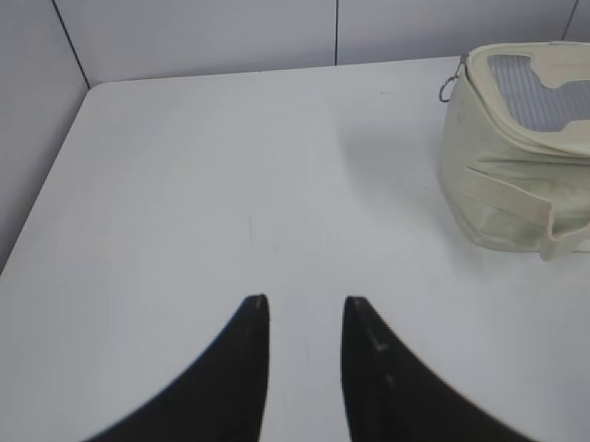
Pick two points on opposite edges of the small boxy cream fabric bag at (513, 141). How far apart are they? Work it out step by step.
True size ≈ 20.0 cm
Edges: (513, 43), (513, 251)
Size in pixels = 251 - 43 = 208 px
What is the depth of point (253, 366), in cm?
8.9
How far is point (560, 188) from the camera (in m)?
0.360
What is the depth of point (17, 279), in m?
0.455
